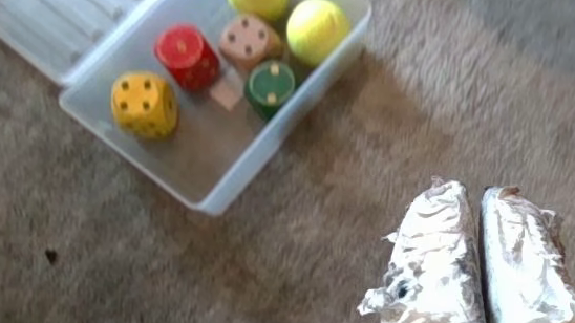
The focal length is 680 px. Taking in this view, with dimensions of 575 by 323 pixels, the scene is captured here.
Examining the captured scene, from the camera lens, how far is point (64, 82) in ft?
2.632

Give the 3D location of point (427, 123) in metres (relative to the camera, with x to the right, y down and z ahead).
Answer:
(0.152, -0.042, 0.732)

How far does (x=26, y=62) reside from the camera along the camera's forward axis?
0.820 m

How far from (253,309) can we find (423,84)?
0.997 feet

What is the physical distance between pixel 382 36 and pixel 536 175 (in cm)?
23.2

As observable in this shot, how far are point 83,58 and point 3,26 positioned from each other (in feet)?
0.321

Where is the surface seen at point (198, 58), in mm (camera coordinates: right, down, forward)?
(-86, -102, 737)

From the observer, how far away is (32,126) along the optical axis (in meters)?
0.794

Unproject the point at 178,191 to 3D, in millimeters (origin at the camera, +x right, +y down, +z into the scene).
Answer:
(-110, 34, 747)

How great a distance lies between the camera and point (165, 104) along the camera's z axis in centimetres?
72.8

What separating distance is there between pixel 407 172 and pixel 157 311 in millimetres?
294

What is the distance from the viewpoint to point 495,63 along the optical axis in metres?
0.743

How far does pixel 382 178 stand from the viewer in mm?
719

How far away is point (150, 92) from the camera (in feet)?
2.373

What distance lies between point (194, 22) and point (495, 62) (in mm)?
337

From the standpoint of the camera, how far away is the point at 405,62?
2.488ft

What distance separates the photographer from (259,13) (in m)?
0.754

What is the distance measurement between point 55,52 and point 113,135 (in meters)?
0.119
